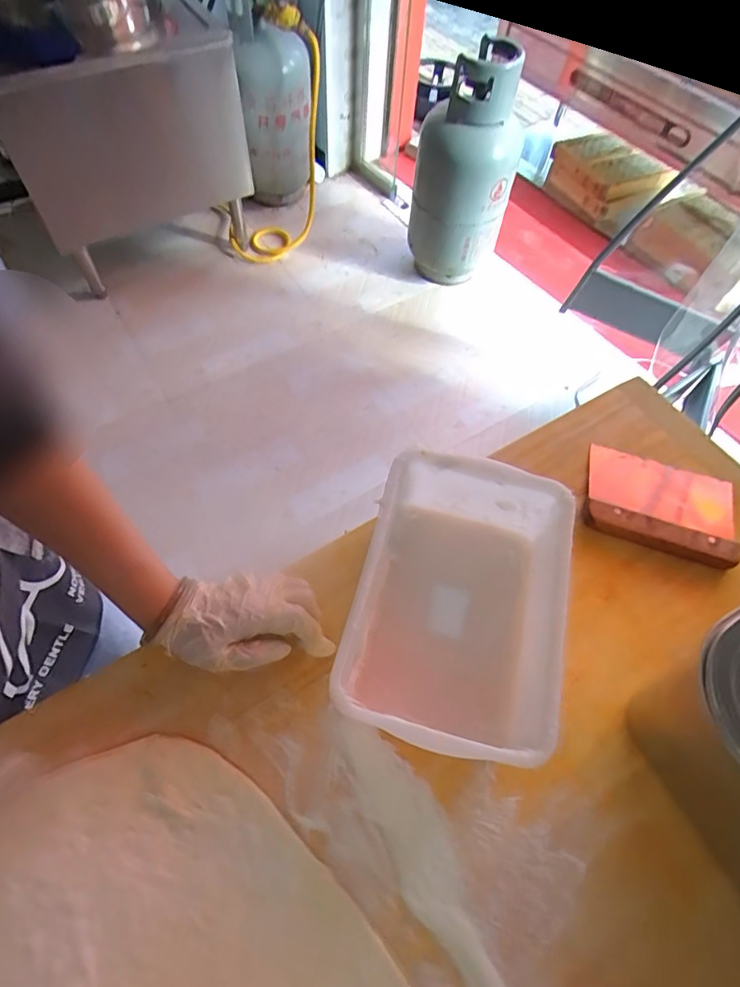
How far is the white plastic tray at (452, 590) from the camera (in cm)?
42.4
